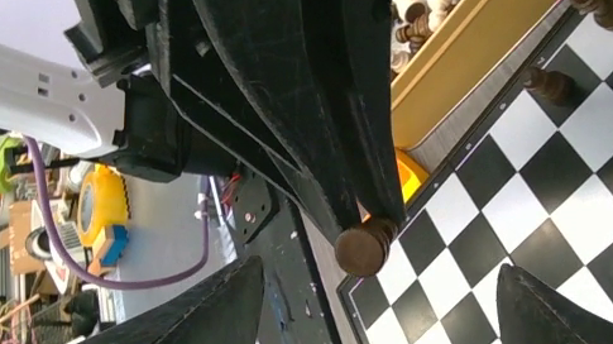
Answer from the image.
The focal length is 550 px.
<question>If a depth cutoff kept only the closer of the dark brown chessman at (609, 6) and the dark brown pawn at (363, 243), would the dark brown chessman be cut out?</question>
<answer>Yes.</answer>
<question>If a tool sweeps the dark brown chessman rightward in the camera image, does the dark brown chessman get closer to the dark brown pawn?</question>
<answer>No.</answer>
<question>After spinning the image a half circle, would the dark brown chessman lie right or left of centre?</question>
<answer>Left.</answer>
<question>Moving straight from the camera at a steady speed, which of the dark brown chessman or the dark brown pawn would be reached later?</question>
<answer>The dark brown chessman.</answer>
